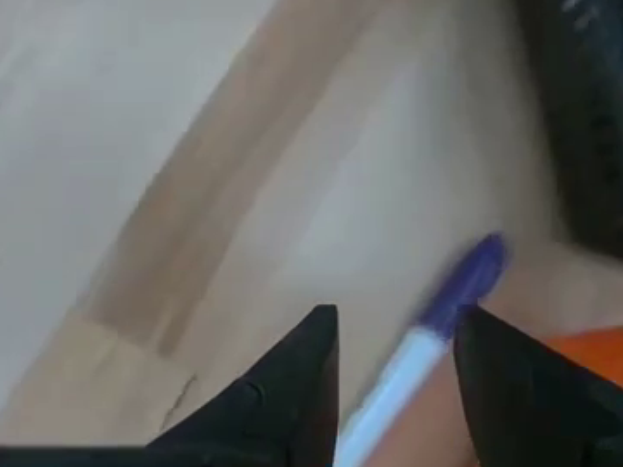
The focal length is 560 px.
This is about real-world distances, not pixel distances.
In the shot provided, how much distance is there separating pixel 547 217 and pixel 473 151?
0.035 m

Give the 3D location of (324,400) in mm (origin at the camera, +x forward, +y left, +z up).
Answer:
(80, -2, -24)

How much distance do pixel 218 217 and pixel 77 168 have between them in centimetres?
4.1

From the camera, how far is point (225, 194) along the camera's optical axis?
0.166m

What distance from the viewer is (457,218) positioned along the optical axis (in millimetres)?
181

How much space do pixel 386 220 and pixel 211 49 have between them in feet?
0.242

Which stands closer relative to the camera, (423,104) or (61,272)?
(61,272)

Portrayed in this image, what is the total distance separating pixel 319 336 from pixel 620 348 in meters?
0.098

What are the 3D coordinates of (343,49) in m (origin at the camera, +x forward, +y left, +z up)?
(0.176, -0.010, 0.058)

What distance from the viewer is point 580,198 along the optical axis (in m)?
0.165

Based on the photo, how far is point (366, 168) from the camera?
176 millimetres

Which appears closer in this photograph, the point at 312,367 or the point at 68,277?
the point at 312,367

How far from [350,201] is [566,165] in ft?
0.223

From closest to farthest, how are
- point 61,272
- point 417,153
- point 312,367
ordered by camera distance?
point 312,367
point 61,272
point 417,153

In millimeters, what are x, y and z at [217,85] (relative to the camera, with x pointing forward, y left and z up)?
(167, 28, 44)

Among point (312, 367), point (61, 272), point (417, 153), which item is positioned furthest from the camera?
point (417, 153)

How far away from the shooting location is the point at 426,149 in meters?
0.180

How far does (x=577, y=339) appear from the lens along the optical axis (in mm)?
169

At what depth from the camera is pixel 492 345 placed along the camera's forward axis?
84 mm

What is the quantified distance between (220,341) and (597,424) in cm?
11.9

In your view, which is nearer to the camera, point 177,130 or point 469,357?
point 469,357

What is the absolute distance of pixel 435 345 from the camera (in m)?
0.167

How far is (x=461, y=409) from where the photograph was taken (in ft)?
0.587
